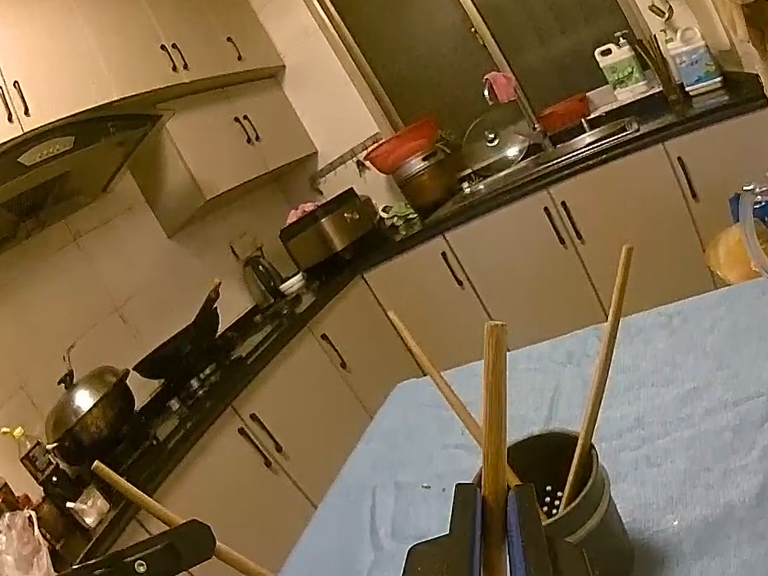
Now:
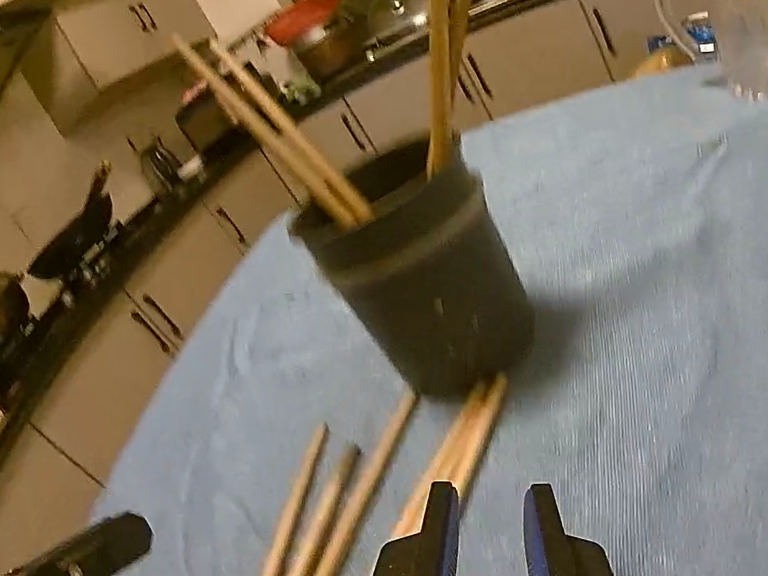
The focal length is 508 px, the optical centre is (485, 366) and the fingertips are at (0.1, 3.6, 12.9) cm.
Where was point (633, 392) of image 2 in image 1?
out of view
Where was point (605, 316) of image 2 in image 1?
[685, 558]
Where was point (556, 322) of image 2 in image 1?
[650, 558]
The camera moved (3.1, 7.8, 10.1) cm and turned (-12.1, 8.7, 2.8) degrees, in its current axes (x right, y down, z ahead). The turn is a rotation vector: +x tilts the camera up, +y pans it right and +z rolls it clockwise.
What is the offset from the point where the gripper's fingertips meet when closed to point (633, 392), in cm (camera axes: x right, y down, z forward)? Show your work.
Same point in image 1: out of view, so can't triangulate
Depth ~ 19.5 cm
Right of the camera ~ 5.9 cm
Down from the camera ~ 1.0 cm
Offset = (right, down, depth) - fingertips = (5.9, 1.0, 19.5) - (0.1, 3.6, 12.9) = (5.8, -2.6, 6.6) cm
Between the fingers? no
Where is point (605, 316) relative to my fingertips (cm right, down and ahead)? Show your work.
Same point in image 1: (685, 558)
Lens distortion: too large to triangulate
Depth ~ 23.2 cm
Right of the camera = (x - centre x) * depth / focal length = (605 - 485) * 23.2 / 508 = 5.5 cm
Down from the camera = (y - centre y) * depth / focal length = (316 - 366) * 23.2 / 508 = -2.3 cm
Offset = (right, down, depth) - fingertips = (5.5, -2.3, 23.2) - (0.1, 3.6, 12.9) = (5.4, -5.9, 10.3) cm
Between the fingers? no
